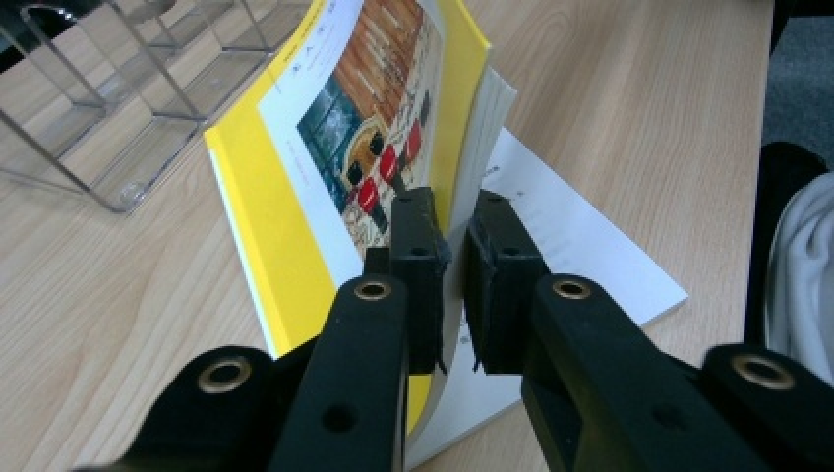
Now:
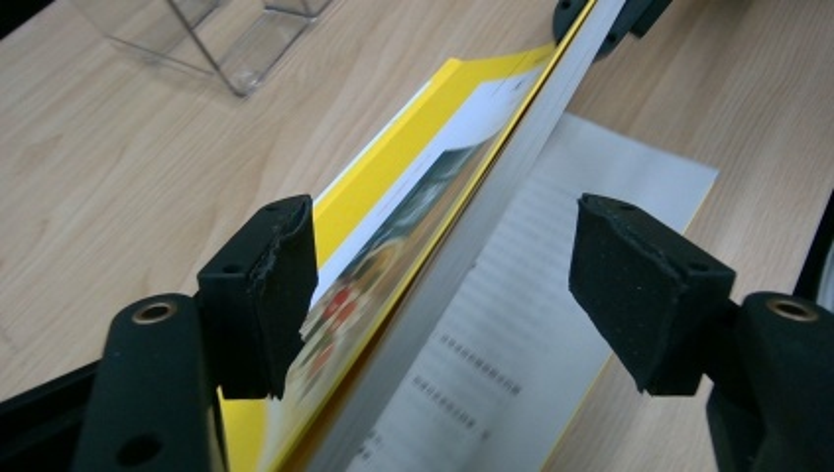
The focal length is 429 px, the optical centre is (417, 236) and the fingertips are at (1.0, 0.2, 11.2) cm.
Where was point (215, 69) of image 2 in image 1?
[87, 192]
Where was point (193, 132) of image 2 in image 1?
[65, 260]
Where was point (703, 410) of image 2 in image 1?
out of view
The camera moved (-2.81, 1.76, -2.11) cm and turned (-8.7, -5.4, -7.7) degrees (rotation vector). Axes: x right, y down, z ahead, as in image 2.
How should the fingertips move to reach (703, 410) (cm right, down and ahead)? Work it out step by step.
In image 1: out of view, so can't triangulate
Depth by eye ≈ 15.0 cm
Right of the camera ≈ 10.1 cm
Down from the camera ≈ 6.2 cm
From the fingertips = (right, down, depth) − fingertips = (10.1, 6.2, 15.0) − (1.0, 0.2, 11.2) = (9.1, 6.0, 3.8) cm
Is that point where the fingertips would close? no
